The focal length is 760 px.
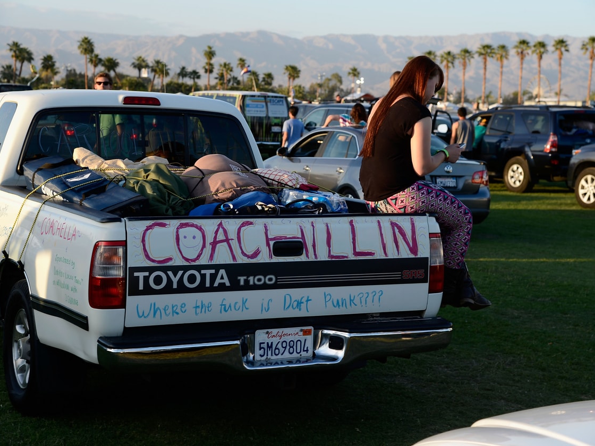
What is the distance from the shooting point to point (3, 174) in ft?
16.7

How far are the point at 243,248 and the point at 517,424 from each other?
1.65 metres

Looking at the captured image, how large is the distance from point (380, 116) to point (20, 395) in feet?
9.14

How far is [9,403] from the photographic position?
15.3ft

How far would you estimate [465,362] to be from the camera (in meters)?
5.73

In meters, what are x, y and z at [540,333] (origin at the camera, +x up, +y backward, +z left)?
(-0.95, -6.54, -2.08)

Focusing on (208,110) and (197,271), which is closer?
(197,271)

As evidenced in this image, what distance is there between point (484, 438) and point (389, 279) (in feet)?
5.40

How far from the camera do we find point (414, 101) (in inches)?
186

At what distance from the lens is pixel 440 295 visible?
4352 millimetres

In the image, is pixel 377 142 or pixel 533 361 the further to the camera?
pixel 533 361

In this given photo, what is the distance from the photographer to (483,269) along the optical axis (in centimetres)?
902

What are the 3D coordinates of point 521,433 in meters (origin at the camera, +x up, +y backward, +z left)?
(-0.71, -2.58, -0.76)

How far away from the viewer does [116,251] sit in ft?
11.8

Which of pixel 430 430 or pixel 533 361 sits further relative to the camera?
pixel 533 361

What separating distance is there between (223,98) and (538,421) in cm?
2145

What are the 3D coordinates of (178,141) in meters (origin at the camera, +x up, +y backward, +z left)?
(0.62, -5.74, 0.90)

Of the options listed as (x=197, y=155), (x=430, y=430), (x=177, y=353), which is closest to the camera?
(x=177, y=353)

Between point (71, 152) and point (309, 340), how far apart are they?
7.84 feet

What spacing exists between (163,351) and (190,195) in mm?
1365

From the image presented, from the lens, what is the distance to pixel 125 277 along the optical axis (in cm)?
361

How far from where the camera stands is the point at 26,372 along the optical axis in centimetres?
449

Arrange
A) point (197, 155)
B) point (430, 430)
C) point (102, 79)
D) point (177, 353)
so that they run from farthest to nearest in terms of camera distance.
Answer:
point (102, 79), point (197, 155), point (430, 430), point (177, 353)
